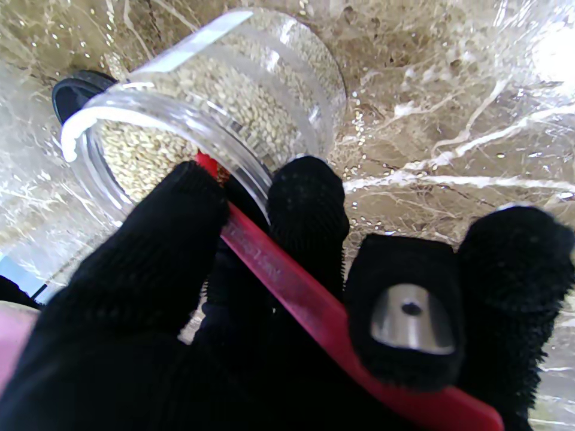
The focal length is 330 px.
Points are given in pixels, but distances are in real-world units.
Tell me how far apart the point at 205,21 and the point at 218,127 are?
0.308 feet

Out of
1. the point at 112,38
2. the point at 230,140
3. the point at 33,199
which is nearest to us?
the point at 230,140

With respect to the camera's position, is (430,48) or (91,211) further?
(91,211)

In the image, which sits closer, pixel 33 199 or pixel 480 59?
pixel 480 59

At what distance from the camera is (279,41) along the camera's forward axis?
12.8 cm

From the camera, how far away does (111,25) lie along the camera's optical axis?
0.182 meters

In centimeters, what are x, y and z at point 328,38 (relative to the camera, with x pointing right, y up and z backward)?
(1.8, 7.8, -14.5)

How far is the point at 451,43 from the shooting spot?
5.09 inches

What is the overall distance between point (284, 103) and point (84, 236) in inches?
15.25

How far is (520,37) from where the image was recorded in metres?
0.120

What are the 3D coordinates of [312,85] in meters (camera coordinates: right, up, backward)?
(0.010, 0.052, -0.132)

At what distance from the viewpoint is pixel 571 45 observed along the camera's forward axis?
11.6 cm

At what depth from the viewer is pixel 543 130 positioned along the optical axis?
0.457ft

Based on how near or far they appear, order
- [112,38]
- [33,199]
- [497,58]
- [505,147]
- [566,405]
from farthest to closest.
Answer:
[33,199], [566,405], [112,38], [505,147], [497,58]

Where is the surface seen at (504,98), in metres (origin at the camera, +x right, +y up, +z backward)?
(0.091, 0.049, -0.136)

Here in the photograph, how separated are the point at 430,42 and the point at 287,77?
6.1cm

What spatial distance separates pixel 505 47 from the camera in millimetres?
124

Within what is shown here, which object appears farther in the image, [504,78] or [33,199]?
[33,199]

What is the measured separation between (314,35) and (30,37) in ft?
0.630

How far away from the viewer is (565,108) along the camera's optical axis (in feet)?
0.427

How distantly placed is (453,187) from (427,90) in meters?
0.056

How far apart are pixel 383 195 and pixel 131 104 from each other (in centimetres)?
14.6

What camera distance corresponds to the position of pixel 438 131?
15.6cm
